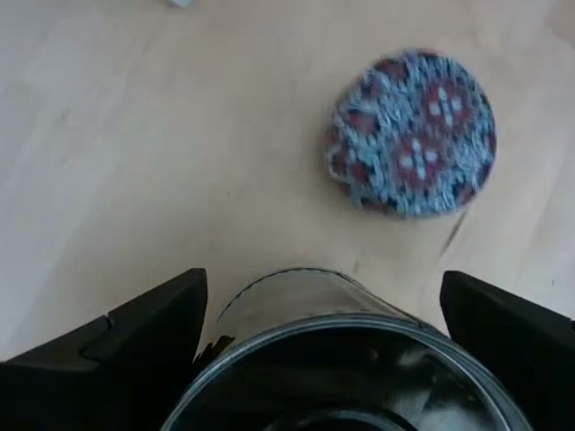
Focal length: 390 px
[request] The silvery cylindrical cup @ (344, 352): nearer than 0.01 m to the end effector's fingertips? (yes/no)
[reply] no
